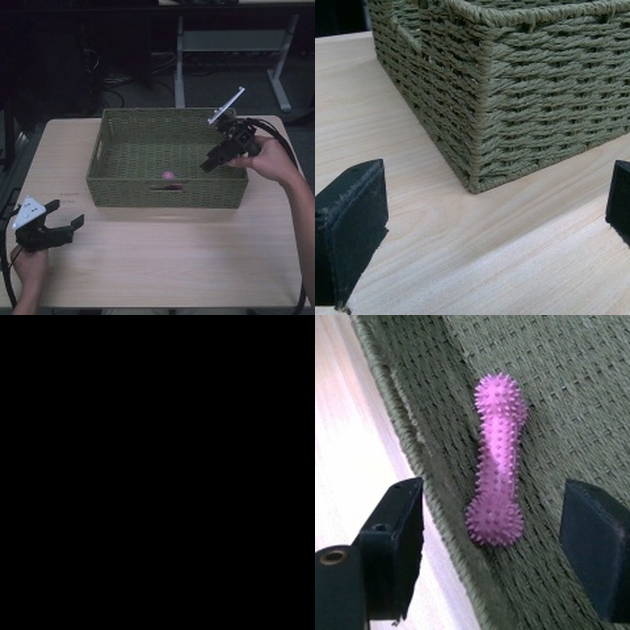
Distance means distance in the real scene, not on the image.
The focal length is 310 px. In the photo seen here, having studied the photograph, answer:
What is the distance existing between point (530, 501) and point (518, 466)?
0.101 feet

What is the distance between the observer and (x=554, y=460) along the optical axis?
25.1cm

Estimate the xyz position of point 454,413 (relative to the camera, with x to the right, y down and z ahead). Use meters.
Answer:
(-0.016, -0.053, 0.277)

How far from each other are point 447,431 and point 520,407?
0.071 meters

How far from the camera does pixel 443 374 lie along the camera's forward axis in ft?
0.952

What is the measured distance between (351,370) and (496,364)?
5.88 inches

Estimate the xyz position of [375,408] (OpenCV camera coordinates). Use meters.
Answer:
(-0.094, -0.062, 0.299)

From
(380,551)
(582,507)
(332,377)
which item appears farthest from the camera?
(332,377)

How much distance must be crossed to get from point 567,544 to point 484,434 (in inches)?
5.24

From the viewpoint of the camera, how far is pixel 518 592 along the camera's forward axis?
0.757ft

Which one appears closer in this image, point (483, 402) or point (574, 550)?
point (574, 550)

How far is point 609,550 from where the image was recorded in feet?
0.247

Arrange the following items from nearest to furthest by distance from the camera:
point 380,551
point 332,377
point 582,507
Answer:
1. point 380,551
2. point 582,507
3. point 332,377

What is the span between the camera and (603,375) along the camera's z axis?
0.261m

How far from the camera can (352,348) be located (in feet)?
1.058

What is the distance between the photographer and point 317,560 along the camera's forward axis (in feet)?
0.211

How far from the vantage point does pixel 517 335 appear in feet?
0.935

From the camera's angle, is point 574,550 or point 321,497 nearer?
point 574,550

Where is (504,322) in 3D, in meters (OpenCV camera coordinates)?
(0.030, -0.139, 0.291)

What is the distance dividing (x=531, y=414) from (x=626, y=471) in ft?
0.282

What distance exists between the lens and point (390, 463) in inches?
11.08

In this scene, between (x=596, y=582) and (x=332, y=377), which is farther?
(x=332, y=377)

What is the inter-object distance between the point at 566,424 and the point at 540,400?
3.0 cm
